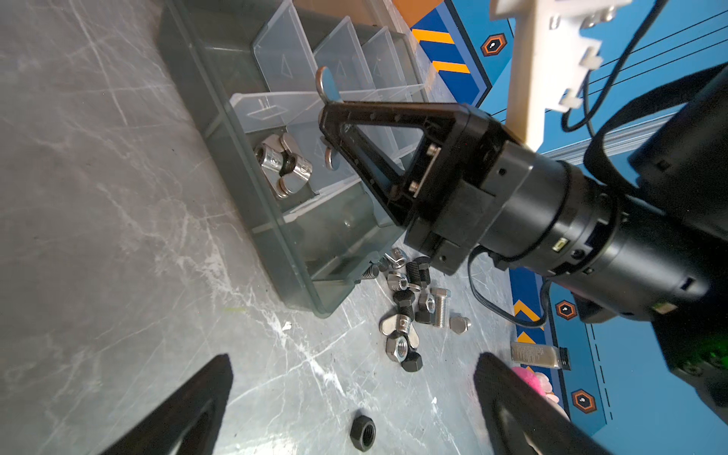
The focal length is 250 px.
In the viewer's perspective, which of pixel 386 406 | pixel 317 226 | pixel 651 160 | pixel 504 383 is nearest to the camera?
pixel 504 383

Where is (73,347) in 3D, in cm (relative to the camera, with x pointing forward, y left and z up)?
(11.7, 12.9, -5.4)

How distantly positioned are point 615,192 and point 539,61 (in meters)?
0.076

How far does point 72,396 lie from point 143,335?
1.21 inches

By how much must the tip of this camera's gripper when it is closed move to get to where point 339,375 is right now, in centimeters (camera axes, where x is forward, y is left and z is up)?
(13.1, 1.3, -7.5)

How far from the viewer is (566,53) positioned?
114 mm

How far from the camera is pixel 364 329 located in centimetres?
25.8

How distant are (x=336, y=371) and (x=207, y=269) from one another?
0.446 ft

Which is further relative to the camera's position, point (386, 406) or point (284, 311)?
point (386, 406)

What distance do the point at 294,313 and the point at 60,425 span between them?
0.123 m

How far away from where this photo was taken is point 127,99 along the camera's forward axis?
0.147 metres

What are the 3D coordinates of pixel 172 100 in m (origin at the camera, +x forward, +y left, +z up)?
(0.164, 0.117, 0.074)

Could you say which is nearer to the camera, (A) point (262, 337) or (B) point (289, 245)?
(B) point (289, 245)

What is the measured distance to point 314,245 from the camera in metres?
0.227

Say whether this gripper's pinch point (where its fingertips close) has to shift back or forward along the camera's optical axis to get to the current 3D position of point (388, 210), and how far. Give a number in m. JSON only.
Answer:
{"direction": "forward", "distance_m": 0.059}

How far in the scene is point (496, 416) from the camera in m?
0.082

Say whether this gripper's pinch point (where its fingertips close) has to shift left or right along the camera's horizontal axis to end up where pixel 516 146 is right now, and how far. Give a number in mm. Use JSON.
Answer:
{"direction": "right", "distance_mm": 66}

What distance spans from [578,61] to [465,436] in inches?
17.69

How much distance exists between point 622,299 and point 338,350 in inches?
7.64

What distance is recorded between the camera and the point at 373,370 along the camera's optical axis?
0.258 metres

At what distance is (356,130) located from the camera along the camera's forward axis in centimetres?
16.8

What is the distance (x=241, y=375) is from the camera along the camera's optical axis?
16.7 centimetres

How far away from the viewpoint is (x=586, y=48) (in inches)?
4.54

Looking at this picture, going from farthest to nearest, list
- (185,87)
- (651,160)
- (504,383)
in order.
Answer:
(185,87)
(651,160)
(504,383)

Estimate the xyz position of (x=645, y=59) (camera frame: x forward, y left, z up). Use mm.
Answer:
(515, -589, 308)

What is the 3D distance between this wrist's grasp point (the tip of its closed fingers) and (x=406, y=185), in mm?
93

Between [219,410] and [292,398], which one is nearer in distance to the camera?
[219,410]
